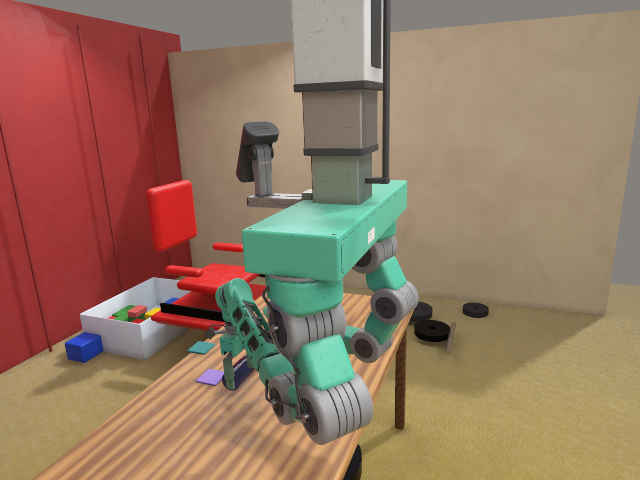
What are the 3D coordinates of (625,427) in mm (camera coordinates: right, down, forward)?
(1731, 1062, 2576)

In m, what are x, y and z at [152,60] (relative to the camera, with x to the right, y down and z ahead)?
(-1.674, -1.794, 4.545)

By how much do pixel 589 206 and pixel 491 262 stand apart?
0.91m

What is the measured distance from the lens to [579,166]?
367.9 centimetres

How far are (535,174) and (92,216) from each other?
3.83 metres

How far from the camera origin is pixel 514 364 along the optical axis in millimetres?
3230

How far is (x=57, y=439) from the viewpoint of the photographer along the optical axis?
2634 millimetres

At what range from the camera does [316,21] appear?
864mm

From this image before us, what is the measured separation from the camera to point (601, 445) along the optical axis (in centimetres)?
244.8

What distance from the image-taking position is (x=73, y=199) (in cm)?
380.3

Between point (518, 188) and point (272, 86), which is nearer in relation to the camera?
point (518, 188)

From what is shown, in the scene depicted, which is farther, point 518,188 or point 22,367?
point 518,188

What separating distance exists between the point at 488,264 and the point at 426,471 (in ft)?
7.54

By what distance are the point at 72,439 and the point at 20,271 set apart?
1.46 m

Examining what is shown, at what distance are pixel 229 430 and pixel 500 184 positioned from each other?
3251 mm

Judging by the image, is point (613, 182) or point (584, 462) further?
point (613, 182)

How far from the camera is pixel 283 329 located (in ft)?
2.65

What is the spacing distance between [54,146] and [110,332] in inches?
60.57

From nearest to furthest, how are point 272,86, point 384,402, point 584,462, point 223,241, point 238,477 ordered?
point 238,477 < point 584,462 < point 384,402 < point 272,86 < point 223,241

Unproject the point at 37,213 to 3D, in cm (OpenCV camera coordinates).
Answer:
(-218.1, -20.5, 351.1)

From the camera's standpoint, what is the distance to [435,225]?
4.23 meters

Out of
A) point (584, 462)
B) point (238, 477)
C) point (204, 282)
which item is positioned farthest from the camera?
point (204, 282)

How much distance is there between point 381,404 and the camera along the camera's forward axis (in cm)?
284.6
